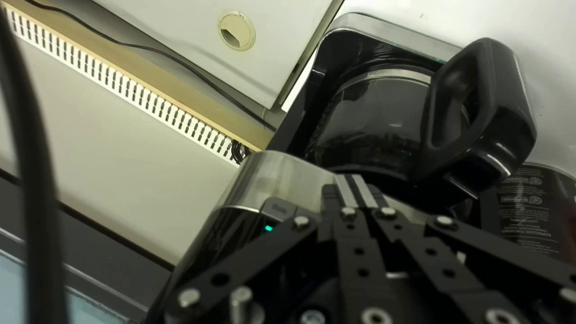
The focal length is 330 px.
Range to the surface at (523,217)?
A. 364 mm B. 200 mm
A
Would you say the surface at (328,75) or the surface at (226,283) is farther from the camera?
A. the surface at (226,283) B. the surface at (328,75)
B
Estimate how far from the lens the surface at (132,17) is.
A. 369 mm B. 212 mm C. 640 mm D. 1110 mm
C
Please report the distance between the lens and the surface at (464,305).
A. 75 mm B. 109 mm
A
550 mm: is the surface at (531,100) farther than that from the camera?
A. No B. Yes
A
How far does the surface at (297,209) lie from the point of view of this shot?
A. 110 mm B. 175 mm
B
